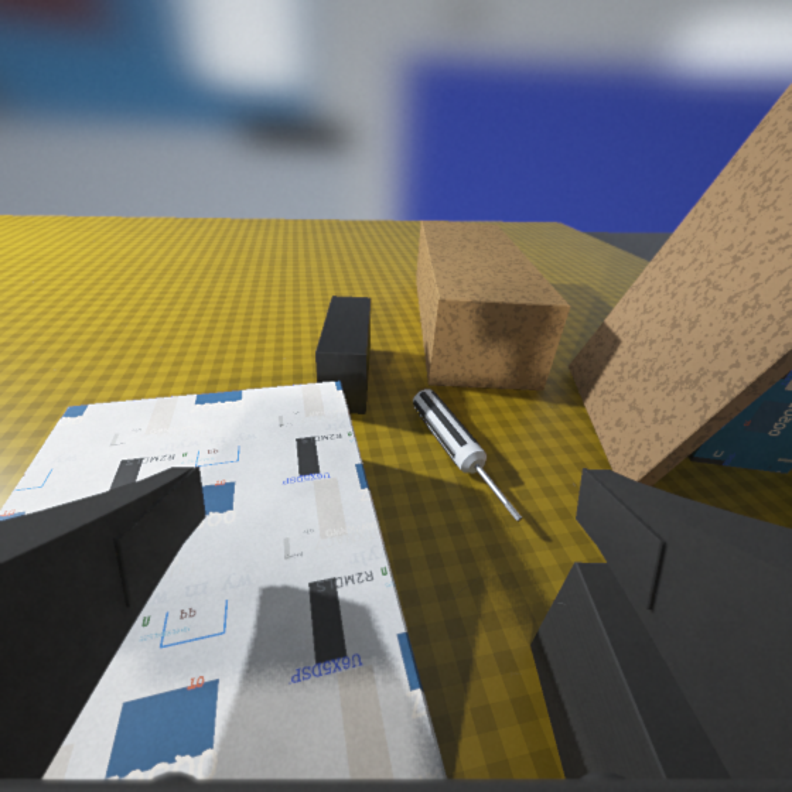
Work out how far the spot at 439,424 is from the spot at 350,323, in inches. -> 4
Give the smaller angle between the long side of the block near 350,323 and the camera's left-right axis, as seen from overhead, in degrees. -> 89
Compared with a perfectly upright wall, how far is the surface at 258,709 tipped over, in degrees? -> 90
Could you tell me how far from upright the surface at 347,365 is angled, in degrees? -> 0
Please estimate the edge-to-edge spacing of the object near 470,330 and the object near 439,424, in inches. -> 1
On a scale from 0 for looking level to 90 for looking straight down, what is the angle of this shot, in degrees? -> 35
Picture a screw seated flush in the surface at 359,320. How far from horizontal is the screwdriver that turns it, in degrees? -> 90
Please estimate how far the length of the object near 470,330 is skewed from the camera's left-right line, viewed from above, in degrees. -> 90
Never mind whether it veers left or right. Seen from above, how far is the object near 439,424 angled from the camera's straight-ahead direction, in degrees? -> 25
